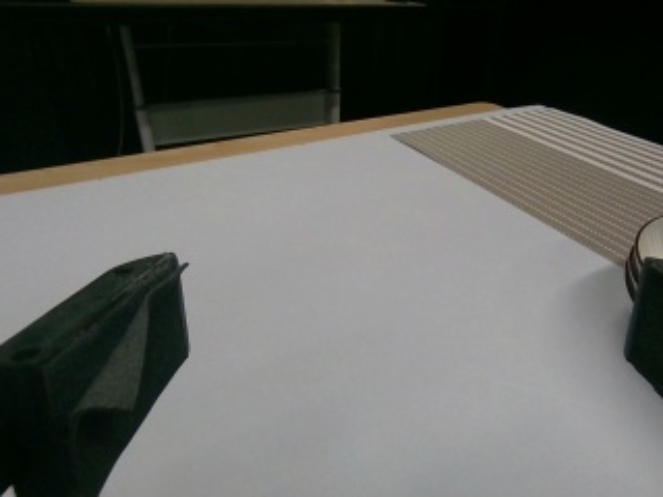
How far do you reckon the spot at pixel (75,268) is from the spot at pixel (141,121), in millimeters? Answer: My estimate is 1438 mm.
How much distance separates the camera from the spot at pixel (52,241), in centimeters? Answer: Roughly 32.9 cm from the viewpoint.
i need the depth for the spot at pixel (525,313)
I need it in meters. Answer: 0.267 m, roughly.
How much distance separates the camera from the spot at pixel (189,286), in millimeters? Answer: 287 mm from the camera.
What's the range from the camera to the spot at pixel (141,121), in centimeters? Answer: Approximately 157.9 cm.
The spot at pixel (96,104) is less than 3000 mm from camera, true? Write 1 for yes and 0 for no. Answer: 1
